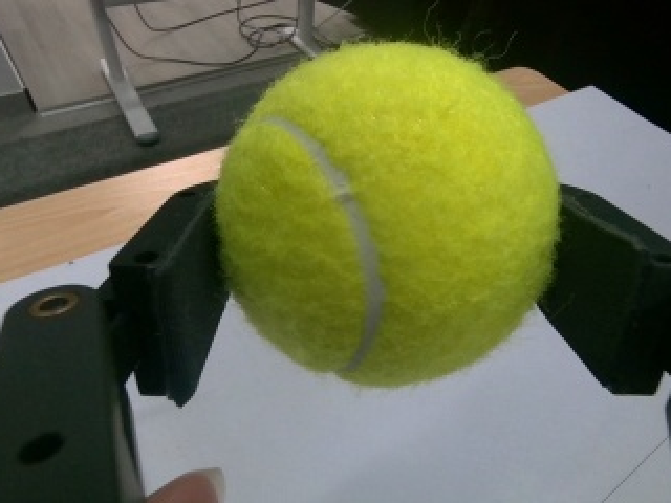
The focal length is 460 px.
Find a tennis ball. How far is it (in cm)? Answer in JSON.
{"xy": [388, 193], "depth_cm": 7.6}
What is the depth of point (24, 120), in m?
1.437
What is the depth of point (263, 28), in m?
2.044
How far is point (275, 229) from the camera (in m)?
0.082
